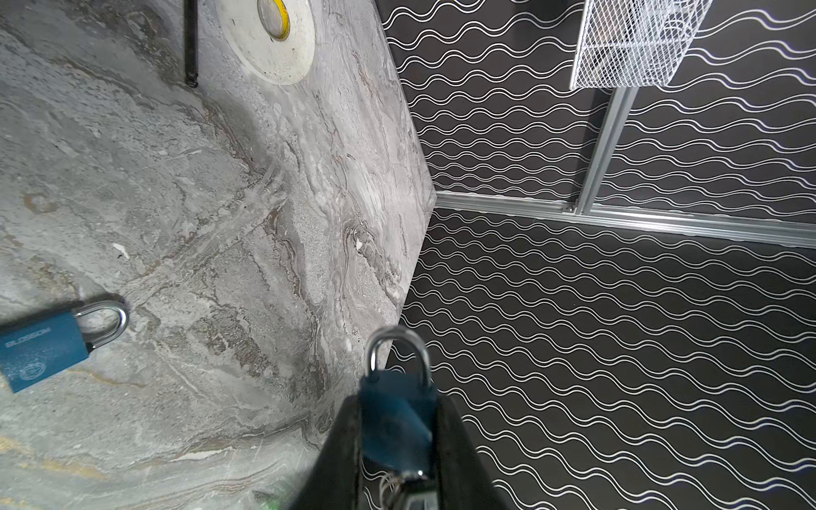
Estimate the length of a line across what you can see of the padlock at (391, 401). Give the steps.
True size ≈ 2.3 cm
Opposite edges: (359, 399), (436, 404)
Size in pixels = √((436 - 359)² + (404 - 399)²) = 77 px
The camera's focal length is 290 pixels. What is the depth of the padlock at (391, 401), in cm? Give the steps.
Distance = focal length × true size / size in pixels = 290 × 2.3 / 77 = 8.7 cm
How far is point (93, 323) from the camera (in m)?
0.211
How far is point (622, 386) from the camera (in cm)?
56.4
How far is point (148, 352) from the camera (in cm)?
24.6
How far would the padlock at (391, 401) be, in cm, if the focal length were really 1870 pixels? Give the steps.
Distance = focal length × true size / size in pixels = 1870 × 2.3 / 77 = 55.9 cm
